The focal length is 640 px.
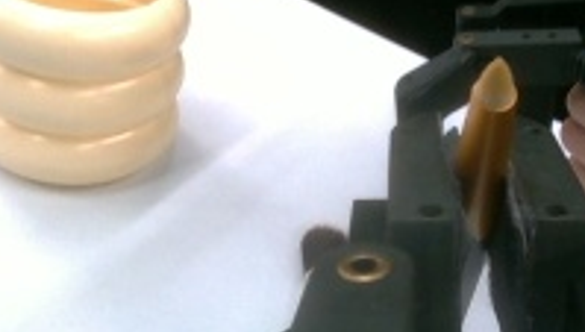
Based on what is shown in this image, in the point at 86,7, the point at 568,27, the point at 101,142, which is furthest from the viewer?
the point at 86,7

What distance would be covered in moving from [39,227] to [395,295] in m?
0.292

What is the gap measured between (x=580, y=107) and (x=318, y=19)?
358 mm

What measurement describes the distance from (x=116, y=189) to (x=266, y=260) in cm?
8.9

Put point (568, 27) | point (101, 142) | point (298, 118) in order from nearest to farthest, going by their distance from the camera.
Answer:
point (568, 27) < point (101, 142) < point (298, 118)

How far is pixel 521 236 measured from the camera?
79 millimetres

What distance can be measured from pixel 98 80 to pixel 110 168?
55 millimetres

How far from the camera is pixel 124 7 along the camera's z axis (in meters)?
0.363

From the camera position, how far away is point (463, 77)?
0.235 meters

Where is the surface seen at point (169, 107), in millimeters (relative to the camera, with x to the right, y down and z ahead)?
(-64, -32, 360)

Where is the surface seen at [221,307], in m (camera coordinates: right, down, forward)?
(-0.031, 0.065, 0.311)

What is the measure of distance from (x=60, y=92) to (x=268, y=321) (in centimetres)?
14.3

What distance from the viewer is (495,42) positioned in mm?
235

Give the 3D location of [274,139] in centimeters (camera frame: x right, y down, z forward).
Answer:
(-0.9, -1.7, 41.9)

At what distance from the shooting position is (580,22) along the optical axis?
0.798 ft

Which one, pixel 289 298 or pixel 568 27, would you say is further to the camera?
pixel 289 298

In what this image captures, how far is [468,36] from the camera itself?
245 mm

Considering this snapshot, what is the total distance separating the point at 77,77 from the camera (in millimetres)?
308

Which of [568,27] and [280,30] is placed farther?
[280,30]

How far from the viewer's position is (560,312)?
7.7 centimetres

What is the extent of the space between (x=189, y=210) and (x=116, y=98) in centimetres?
7.2

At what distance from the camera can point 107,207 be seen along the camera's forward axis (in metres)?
0.349
